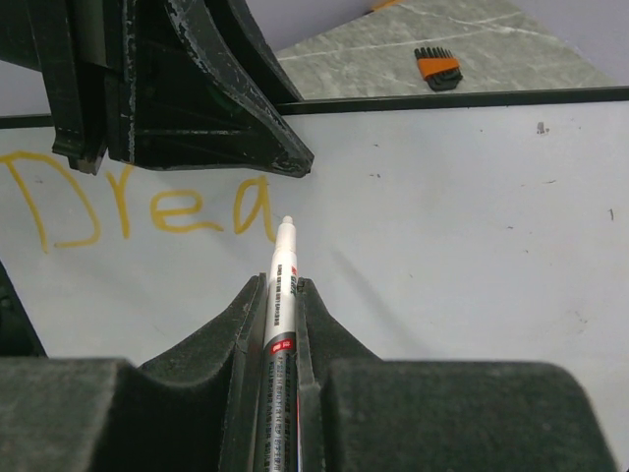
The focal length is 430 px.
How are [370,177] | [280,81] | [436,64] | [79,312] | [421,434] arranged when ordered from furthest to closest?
1. [436,64]
2. [79,312]
3. [370,177]
4. [280,81]
5. [421,434]

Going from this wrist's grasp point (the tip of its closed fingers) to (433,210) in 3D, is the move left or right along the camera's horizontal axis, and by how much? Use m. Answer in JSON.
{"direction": "right", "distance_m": 0.071}

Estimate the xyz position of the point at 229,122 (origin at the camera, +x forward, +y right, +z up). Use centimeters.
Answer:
(17.2, -3.5, 4.6)

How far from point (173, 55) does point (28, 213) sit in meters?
0.136

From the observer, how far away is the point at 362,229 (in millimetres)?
219

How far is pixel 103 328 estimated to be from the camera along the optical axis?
10.02 inches

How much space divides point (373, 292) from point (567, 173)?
112mm

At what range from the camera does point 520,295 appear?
242 millimetres

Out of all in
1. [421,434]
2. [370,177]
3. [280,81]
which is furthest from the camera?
[370,177]

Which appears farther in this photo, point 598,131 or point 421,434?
point 598,131

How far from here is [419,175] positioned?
8.07 inches

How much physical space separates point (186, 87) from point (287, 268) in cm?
7.8

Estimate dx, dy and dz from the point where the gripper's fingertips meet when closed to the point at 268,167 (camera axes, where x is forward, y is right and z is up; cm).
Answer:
(4.7, -1.0, 5.0)

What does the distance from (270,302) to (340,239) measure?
106 mm

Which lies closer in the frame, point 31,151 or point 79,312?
point 31,151

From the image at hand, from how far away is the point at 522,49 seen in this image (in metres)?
0.580

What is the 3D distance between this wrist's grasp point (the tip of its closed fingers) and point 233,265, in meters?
0.088

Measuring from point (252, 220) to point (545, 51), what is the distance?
55.0 cm

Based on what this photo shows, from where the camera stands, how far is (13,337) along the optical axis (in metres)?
0.363

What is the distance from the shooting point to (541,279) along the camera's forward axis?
0.237 m

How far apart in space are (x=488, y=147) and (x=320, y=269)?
103 millimetres

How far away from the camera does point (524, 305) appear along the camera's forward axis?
0.246 m

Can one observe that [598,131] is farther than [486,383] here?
Yes

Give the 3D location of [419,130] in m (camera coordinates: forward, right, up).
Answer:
(0.194, 0.047, 0.048)

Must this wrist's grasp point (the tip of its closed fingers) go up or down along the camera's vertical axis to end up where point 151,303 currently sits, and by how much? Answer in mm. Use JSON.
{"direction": "down", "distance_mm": 21}

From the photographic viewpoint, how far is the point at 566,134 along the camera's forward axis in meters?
0.196

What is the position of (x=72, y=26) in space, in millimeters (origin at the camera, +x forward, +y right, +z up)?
(117, -69, 60)
